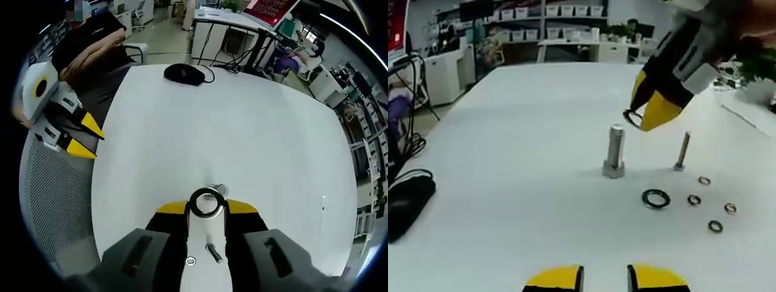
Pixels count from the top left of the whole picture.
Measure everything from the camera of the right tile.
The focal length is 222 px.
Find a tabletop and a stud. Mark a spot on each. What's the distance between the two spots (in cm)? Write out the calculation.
Tabletop: pixel (515, 205), depth ≈ 24.4 cm
Stud: pixel (614, 151), depth ≈ 28.2 cm
Difference across the image ≈ 13.4 cm
Depth difference = 28.2 − 24.4 = 3.8 cm
Total distance = √(difference across the image² + depth difference²) = √(13.4² + 3.8²) = 13.9 cm
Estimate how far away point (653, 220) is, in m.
0.24
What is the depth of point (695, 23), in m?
0.17
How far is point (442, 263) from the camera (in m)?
0.17
